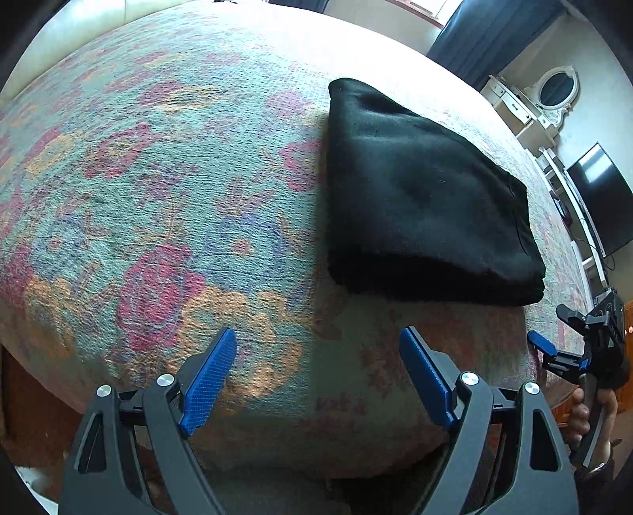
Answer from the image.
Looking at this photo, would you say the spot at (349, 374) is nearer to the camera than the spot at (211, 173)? Yes.
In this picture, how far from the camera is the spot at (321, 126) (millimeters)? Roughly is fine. 203 mm.
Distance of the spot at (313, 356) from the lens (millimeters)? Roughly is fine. 121 mm.
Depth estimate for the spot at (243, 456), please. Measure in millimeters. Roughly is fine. 94 mm.
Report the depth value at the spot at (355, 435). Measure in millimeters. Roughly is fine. 112 mm.
